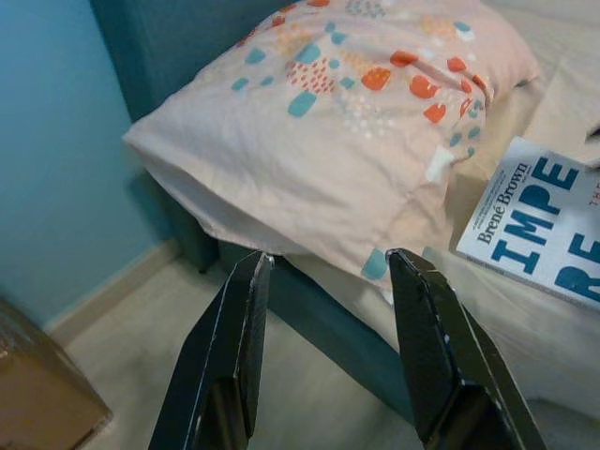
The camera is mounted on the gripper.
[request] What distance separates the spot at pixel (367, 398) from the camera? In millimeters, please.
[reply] From the lens, the spot at pixel (367, 398) is about 781 mm away.
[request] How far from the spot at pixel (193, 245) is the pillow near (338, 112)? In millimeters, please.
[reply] Straight-line distance, the pillow near (338, 112) to the spot at pixel (193, 245): 485 mm.
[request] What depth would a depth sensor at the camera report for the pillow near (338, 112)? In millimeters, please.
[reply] The image puts the pillow near (338, 112) at a depth of 413 mm.
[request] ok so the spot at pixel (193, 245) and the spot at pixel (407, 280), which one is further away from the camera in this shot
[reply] Between the spot at pixel (193, 245) and the spot at pixel (407, 280), the one lying at greater depth is the spot at pixel (193, 245).
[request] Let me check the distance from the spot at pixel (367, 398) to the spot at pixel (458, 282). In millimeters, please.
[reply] The distance of the spot at pixel (367, 398) from the spot at pixel (458, 282) is about 460 mm.
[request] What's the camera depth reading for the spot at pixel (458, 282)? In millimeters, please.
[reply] Measured from the camera, the spot at pixel (458, 282) is 427 mm away.
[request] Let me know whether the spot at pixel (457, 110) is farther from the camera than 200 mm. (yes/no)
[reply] Yes
